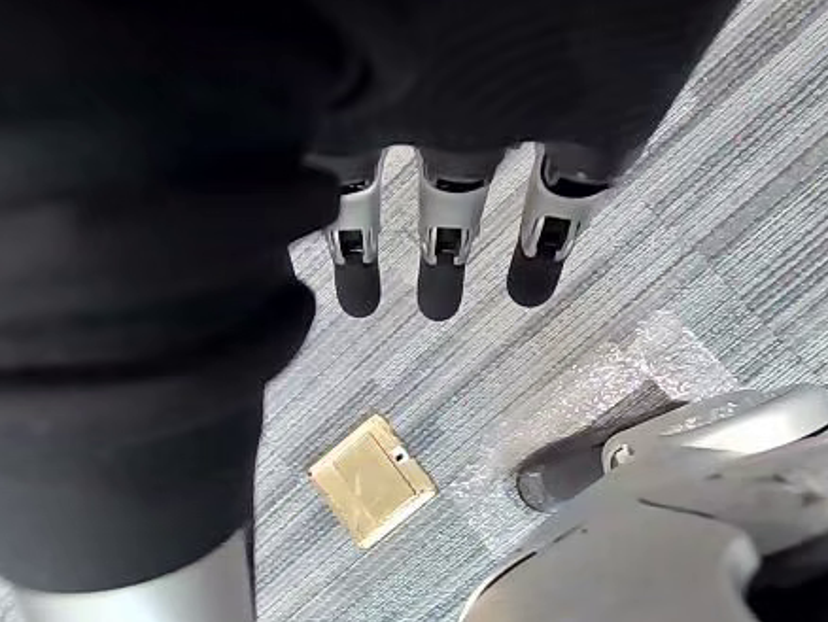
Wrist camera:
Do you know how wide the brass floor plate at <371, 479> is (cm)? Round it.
11 cm

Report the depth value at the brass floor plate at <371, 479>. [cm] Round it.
62 cm

